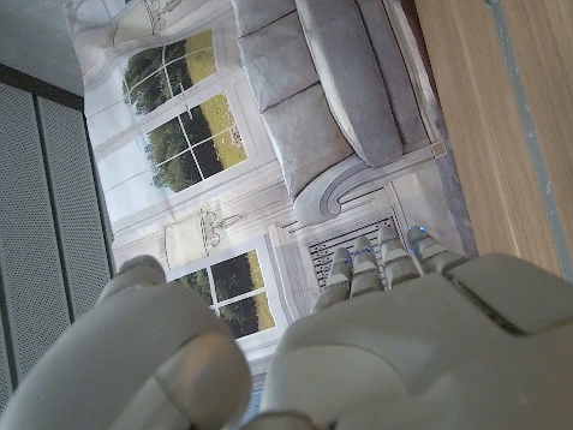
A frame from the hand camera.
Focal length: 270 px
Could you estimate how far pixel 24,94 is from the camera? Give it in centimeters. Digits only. 130.3
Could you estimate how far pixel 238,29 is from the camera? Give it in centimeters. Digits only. 66.0
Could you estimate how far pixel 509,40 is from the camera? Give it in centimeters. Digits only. 23.3
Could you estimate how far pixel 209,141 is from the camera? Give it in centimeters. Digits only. 65.4
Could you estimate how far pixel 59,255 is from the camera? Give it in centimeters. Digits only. 126.0
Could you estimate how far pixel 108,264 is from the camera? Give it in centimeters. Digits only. 139.6
